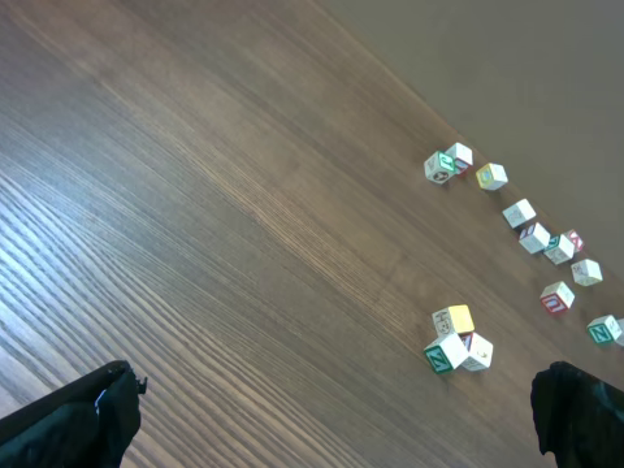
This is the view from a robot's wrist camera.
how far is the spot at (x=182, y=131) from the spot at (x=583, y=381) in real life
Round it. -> 43 centimeters
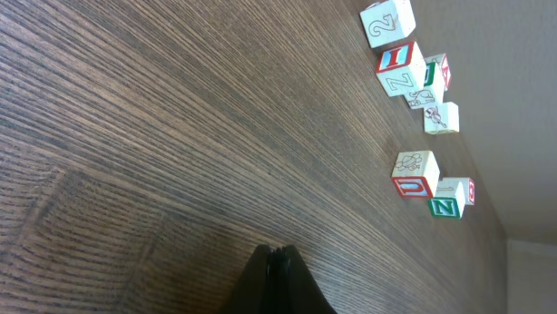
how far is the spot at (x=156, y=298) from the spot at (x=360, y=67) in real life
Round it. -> 21 centimeters
